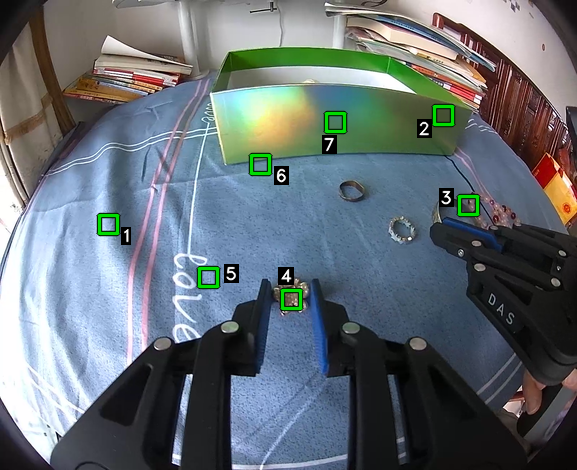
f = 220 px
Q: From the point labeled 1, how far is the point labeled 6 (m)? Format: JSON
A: {"value_m": 0.156}
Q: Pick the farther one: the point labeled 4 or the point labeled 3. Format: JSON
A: {"value": "point labeled 3"}
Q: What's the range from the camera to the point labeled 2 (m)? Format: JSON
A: {"value_m": 0.166}
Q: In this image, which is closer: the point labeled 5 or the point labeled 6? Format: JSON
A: {"value": "point labeled 5"}
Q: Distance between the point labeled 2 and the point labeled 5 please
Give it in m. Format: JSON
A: {"value_m": 0.262}
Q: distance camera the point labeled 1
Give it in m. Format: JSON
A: {"value_m": 0.155}
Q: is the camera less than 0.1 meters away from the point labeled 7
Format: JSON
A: {"value": false}
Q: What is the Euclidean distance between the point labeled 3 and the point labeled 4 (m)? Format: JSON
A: {"value_m": 0.201}
